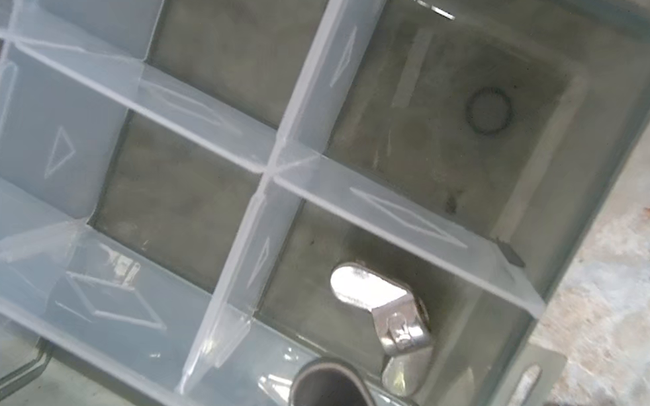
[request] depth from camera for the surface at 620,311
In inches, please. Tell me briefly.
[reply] The depth is 5.9 inches.
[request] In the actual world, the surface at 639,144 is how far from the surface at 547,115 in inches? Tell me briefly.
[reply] Just about 1.3 inches.
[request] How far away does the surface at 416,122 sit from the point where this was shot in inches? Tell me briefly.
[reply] 6.0 inches.
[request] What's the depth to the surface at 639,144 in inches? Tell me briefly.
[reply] 5.5 inches.
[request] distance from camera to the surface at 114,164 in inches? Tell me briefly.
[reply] That's 7.1 inches.
